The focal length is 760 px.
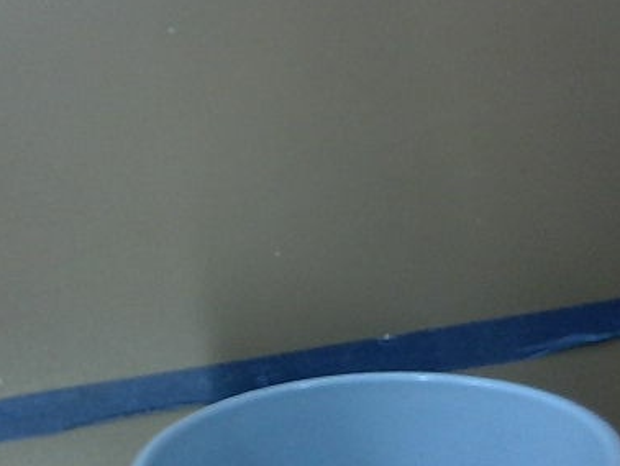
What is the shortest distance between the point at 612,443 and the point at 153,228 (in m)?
0.103

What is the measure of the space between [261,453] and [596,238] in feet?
0.276

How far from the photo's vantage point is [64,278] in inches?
6.60

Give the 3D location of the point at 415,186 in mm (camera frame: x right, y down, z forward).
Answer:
(23, -10, 165)

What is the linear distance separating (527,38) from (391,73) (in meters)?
0.030

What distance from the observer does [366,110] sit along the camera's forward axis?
0.165 meters

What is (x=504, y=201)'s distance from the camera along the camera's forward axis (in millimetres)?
164

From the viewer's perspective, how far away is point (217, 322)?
0.166m

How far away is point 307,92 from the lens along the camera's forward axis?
0.542ft

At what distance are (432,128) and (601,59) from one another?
0.039 metres

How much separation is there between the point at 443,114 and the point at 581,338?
57 mm

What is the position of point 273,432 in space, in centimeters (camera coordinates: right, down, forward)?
(-0.8, 4.2, 15.9)

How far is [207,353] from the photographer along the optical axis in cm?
16.6

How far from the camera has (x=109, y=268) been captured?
16.7 centimetres

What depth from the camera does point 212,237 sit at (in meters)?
0.166

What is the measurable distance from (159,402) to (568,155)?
10.3 cm

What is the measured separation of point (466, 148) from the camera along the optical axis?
0.164 metres

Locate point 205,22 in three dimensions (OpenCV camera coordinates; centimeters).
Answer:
(-2.3, -4.6, 16.6)
